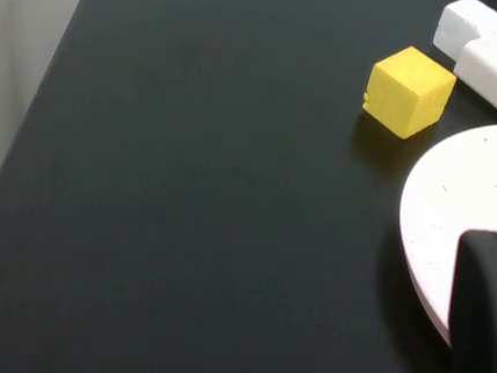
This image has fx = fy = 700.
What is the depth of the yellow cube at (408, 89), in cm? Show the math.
Physical size ≈ 5.1 cm
Endpoints: (384, 125), (430, 58)
Apparent size = √((430 - 384)² + (125 - 58)²) = 81 px
Depth = focal length × physical size / apparent size = 700 × 5.1 / 81 = 44.1 cm
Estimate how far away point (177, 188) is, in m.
0.38
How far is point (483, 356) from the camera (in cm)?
9.3
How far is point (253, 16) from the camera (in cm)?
52.3
